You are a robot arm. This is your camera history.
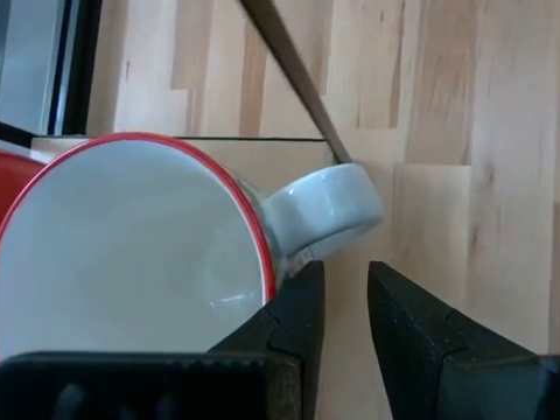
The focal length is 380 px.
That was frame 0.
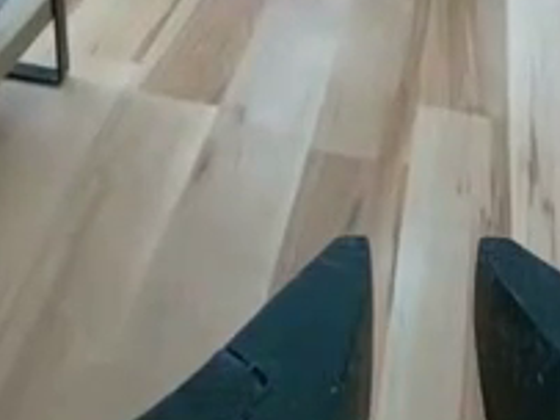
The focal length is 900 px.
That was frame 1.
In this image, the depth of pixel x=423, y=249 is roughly 34.5 centimetres.
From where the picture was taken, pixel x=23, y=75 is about 40.5 centimetres away.
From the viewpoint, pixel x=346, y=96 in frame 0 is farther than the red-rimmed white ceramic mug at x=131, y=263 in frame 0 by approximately 11.4 centimetres.
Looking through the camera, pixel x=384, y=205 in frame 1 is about 36.3 centimetres away.
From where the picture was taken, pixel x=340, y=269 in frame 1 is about 9.6 centimetres away.
